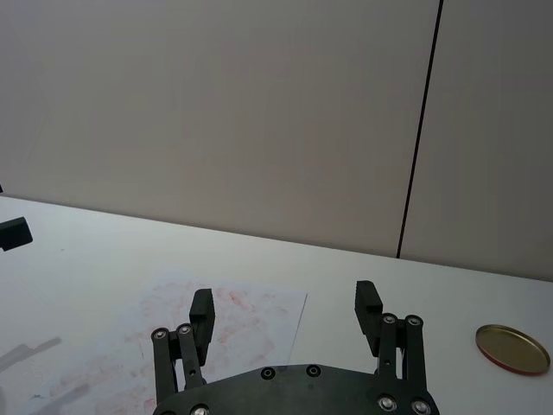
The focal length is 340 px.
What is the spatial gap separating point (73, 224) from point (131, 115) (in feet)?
0.723

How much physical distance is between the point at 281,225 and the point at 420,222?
211 millimetres

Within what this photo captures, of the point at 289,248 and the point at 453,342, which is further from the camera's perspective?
the point at 289,248

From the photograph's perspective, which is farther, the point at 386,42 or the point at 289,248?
the point at 289,248

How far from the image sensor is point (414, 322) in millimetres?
143

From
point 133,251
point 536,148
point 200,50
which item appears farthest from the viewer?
point 133,251

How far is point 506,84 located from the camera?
39.9cm

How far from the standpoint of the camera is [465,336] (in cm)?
37.4

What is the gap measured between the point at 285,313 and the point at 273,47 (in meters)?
0.344

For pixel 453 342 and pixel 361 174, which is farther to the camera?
pixel 361 174

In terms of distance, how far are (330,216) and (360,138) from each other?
127 mm

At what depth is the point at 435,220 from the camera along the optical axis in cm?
48.3

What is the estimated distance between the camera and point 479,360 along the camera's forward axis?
13.64 inches

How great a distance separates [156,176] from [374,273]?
1.276ft

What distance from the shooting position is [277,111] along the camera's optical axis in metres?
0.486

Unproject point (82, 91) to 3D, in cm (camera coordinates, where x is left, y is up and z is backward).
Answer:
(32.0, 19.3, -56.0)

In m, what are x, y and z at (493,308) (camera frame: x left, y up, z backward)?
(-0.269, -0.124, -0.416)

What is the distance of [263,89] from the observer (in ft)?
1.573

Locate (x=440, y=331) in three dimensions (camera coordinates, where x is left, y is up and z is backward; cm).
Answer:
(-18.6, -14.0, -38.1)

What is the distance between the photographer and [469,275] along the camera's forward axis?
1.565 feet

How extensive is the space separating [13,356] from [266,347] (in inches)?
9.93

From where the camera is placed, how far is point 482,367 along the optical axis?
0.339 m

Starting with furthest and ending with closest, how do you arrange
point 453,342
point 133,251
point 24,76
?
point 24,76, point 133,251, point 453,342
